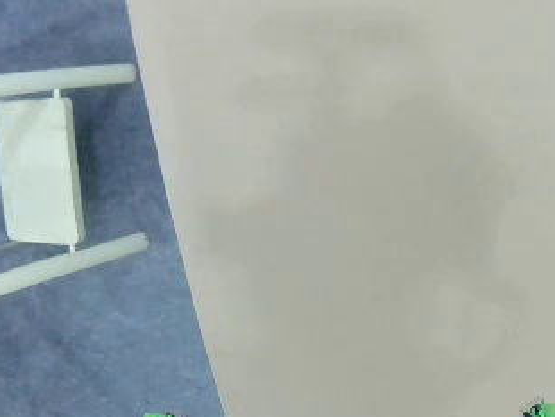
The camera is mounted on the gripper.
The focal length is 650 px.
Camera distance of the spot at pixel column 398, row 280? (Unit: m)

0.35 metres

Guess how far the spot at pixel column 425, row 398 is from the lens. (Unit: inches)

14 inches

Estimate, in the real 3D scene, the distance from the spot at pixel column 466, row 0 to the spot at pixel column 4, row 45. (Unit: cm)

135 centimetres

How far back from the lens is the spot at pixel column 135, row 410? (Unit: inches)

60 inches

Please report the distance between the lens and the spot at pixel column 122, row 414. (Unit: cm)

155 centimetres

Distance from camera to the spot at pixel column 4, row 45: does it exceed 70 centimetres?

Yes

